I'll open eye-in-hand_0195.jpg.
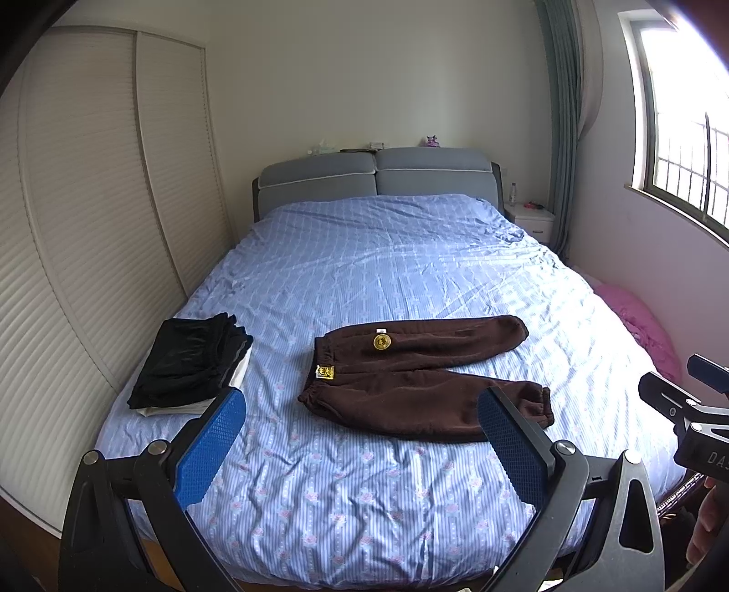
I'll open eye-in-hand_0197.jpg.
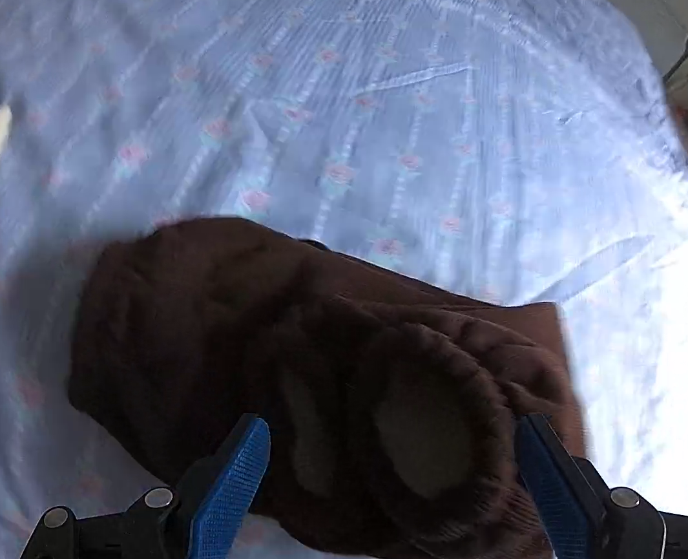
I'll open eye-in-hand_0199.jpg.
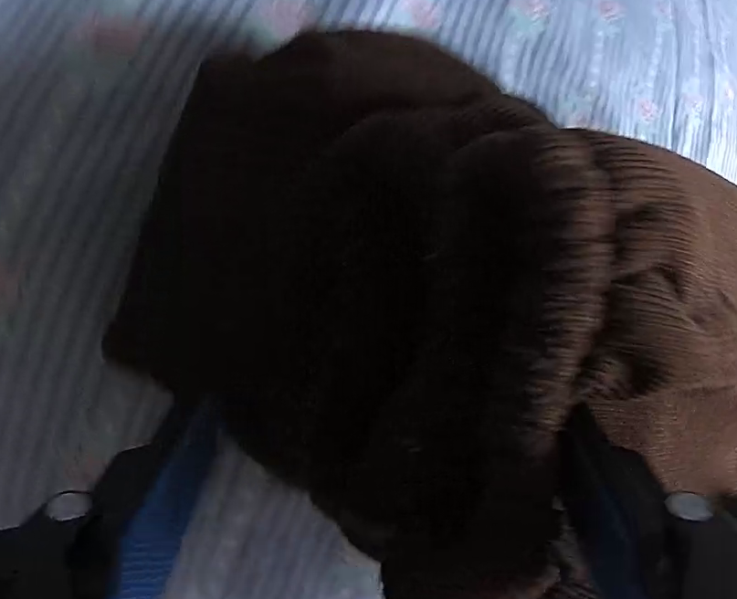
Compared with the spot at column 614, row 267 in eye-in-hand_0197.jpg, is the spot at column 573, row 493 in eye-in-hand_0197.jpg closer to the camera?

Yes

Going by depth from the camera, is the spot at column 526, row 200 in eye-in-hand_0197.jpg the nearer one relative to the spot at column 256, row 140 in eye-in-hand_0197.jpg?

No

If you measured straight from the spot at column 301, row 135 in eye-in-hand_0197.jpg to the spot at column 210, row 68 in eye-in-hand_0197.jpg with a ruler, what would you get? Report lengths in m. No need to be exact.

Straight-line distance, the spot at column 301, row 135 in eye-in-hand_0197.jpg to the spot at column 210, row 68 in eye-in-hand_0197.jpg: 0.1 metres.

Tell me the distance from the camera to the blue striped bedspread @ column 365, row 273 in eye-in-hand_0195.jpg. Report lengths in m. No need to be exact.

The distance from the camera to the blue striped bedspread @ column 365, row 273 in eye-in-hand_0195.jpg comes out to 1.0 metres.

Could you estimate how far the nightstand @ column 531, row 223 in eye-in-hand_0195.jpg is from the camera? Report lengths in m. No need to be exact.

The distance from the camera to the nightstand @ column 531, row 223 in eye-in-hand_0195.jpg is 1.9 metres.

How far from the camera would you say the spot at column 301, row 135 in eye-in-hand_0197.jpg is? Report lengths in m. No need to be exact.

The image puts the spot at column 301, row 135 in eye-in-hand_0197.jpg at a depth of 0.3 metres.

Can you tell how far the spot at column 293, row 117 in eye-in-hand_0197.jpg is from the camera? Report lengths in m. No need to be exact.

The estimated depth of the spot at column 293, row 117 in eye-in-hand_0197.jpg from the camera is 0.3 metres.

